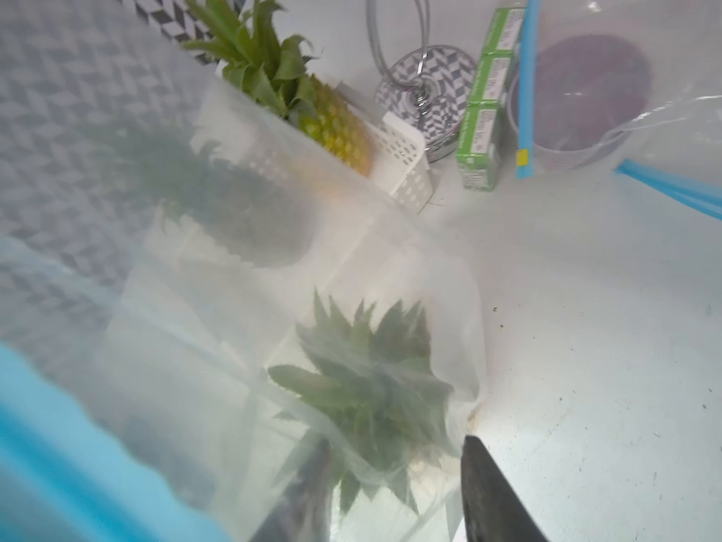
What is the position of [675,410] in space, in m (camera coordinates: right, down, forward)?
(0.242, 0.100, 0.221)

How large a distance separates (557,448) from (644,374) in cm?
9.0

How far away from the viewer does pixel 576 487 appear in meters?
0.24

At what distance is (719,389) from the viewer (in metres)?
0.21

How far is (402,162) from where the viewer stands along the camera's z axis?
335mm

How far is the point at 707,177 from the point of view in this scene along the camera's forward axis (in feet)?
0.82

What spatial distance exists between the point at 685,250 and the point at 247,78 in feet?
1.27

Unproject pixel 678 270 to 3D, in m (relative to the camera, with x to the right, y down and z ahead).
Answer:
(0.262, 0.000, 0.240)

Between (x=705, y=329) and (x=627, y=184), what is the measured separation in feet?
0.41

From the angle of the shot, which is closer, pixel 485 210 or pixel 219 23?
pixel 219 23

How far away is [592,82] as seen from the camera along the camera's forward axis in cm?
26.5

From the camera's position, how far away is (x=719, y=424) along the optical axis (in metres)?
0.21

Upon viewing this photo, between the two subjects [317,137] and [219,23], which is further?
[317,137]

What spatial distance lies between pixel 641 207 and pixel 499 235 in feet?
0.38

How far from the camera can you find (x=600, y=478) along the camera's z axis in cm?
23.5

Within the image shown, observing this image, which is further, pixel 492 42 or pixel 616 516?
pixel 492 42

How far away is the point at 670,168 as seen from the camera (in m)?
0.26

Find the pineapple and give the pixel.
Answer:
[370,390]
